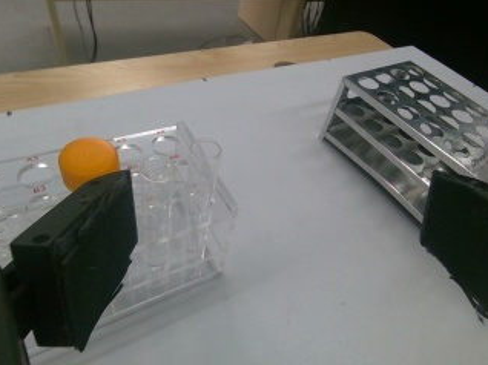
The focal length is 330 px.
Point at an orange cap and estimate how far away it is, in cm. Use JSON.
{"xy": [89, 161], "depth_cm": 12.0}
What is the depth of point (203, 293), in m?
0.219
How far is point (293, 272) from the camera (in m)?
0.241
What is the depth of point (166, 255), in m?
0.191
